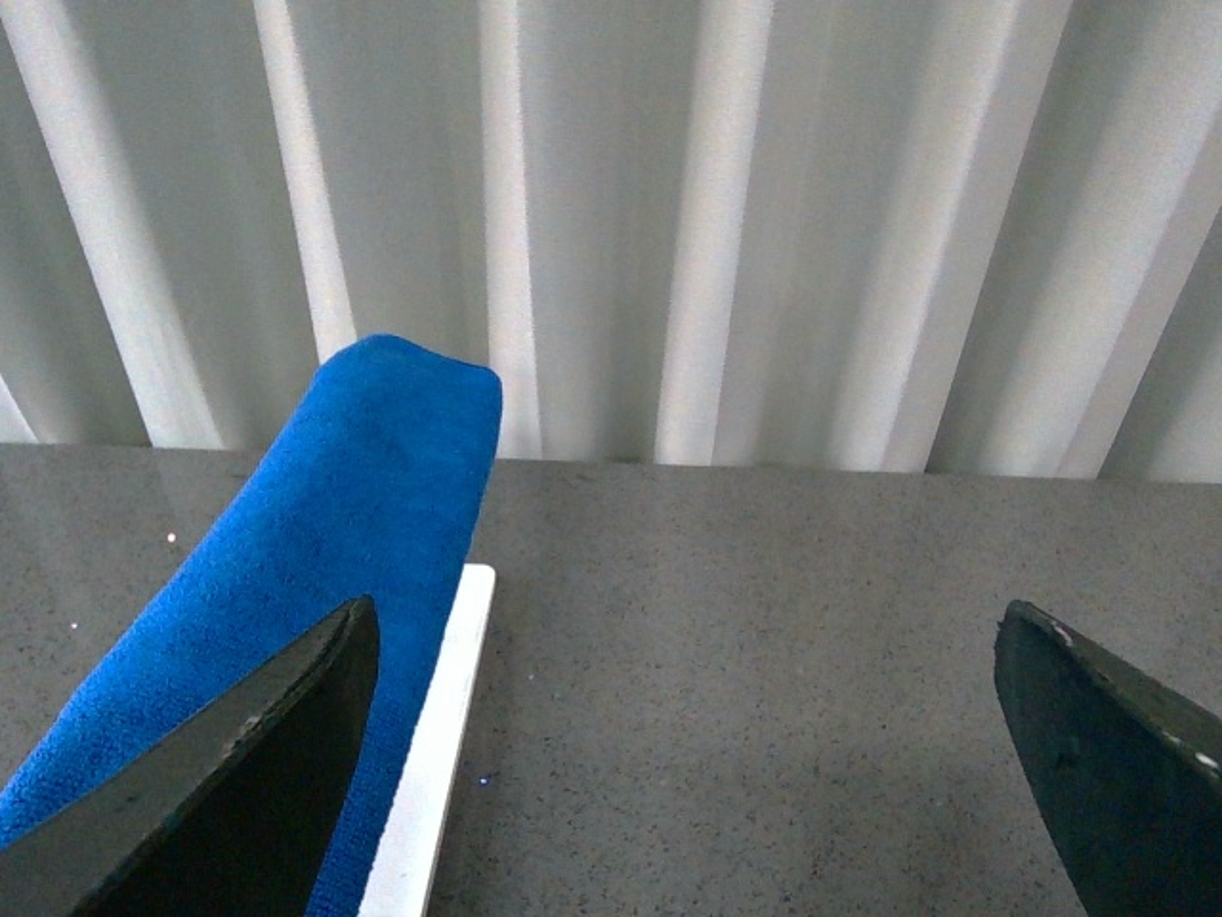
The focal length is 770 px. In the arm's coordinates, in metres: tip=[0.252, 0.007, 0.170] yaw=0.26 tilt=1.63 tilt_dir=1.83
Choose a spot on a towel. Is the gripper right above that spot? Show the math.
Towel: pixel (308, 554)
Spot straight below the gripper: below the picture
Gap right in the picture: about -0.123 m
Gap up in the picture: about 0.171 m
Picture right, in the arm's axes = (cos(yaw), sin(yaw)) = (cos(0.26), sin(0.26)) = (0.966, 0.257)
Picture up, in the arm's axes = (-sin(yaw), cos(yaw)) = (-0.257, 0.966)
Move = gap right * picture right + gap up * picture up = -0.123 * (0.966, 0.257) + 0.171 * (-0.257, 0.966) = (-0.163, 0.134) m
Target = tip + move = (0.252, 0.007) + (-0.163, 0.134) = (0.089, 0.141) m
Length of the move = sqrt((-0.163)^2 + 0.134^2) = 0.211 m
Lined up (within 0.02 m)? 0.211 >= 0.02, so no
